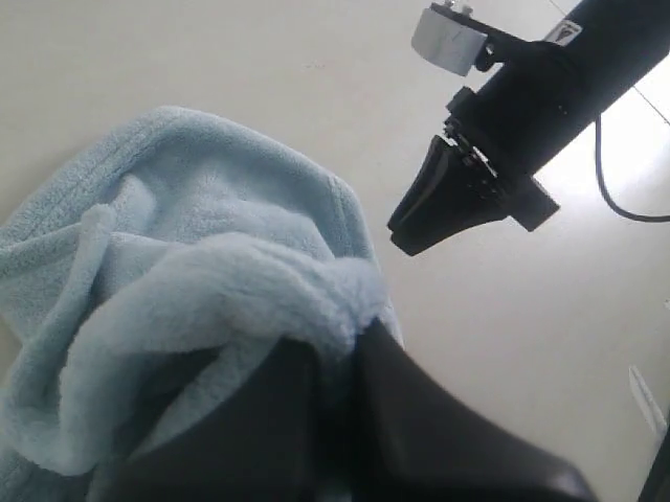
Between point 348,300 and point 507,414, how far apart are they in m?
0.336

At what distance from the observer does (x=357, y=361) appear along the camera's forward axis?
91mm

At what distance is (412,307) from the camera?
40.4 cm

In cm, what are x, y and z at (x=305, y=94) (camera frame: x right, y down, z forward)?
(-2.5, -12.1, 46.8)

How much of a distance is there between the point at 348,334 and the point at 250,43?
16.80 inches

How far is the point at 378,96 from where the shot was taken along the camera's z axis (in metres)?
0.503

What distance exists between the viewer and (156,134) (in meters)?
0.351

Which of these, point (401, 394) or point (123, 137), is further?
point (123, 137)

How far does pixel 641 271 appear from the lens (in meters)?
0.534

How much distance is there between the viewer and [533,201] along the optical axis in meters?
0.280

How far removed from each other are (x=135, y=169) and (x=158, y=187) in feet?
0.061

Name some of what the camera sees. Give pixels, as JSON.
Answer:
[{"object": "fleecy towel", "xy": [200, 231]}]

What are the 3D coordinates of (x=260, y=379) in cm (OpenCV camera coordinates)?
(-1.2, 2.4, 8.2)

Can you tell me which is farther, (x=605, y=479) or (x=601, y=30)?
(x=605, y=479)

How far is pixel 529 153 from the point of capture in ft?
0.905

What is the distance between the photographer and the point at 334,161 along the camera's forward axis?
1.446 feet

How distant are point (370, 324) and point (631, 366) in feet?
1.511

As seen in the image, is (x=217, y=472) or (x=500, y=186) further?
(x=500, y=186)
